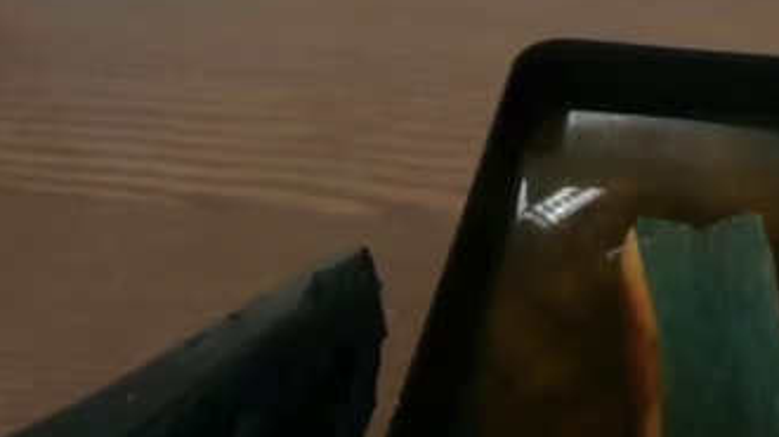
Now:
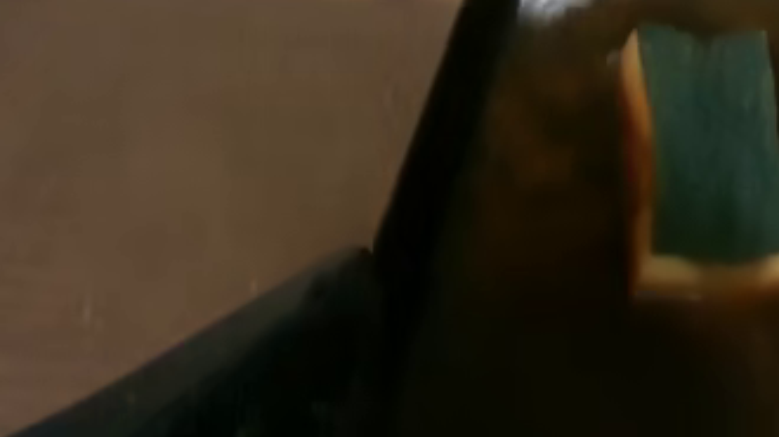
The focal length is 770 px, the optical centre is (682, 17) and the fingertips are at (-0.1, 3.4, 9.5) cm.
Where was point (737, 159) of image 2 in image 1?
[743, 347]
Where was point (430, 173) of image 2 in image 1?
[434, 387]
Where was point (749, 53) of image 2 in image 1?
[747, 238]
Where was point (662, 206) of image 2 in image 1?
[670, 402]
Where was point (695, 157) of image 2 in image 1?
[701, 349]
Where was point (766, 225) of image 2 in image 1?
[778, 414]
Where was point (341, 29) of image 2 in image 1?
[345, 247]
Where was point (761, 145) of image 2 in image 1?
[766, 330]
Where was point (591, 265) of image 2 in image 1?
out of view
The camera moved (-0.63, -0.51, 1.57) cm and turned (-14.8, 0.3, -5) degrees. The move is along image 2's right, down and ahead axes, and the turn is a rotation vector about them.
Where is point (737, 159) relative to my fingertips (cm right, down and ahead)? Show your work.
Match in image 1: (743, 347)
Lens distortion: small, but the point shifts too little to triangulate reliably
Depth by eye ≈ 24.3 cm
Right of the camera = (x − centre x) × depth / focal length = (737 − 682) × 24.3 / 770 = 1.7 cm
Down from the camera = (y − centre y) × depth / focal length = (159 − 17) × 24.3 / 770 = 4.5 cm
From the fingertips = (right, down, depth) − fingertips = (1.7, 4.5, 24.3) − (-0.1, 3.4, 9.5) = (1.8, 1.1, 14.8) cm
If I closed now, would that point be between the fingertips? no
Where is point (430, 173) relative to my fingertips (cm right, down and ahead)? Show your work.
Match in image 1: (434, 387)
Lens distortion: small, but the point shifts too little to triangulate reliably
Depth by eye ≈ 23.4 cm
Right of the camera = (x − centre x) × depth / focal length = (430 − 682) × 23.4 / 770 = -7.7 cm
Down from the camera = (y − centre y) × depth / focal length = (173 − 17) × 23.4 / 770 = 4.7 cm
From the fingertips = (right, down, depth) − fingertips = (-7.7, 4.7, 23.4) − (-0.1, 3.4, 9.5) = (-7.6, 1.3, 13.9) cm
If I closed now, would that point be between the fingertips? no
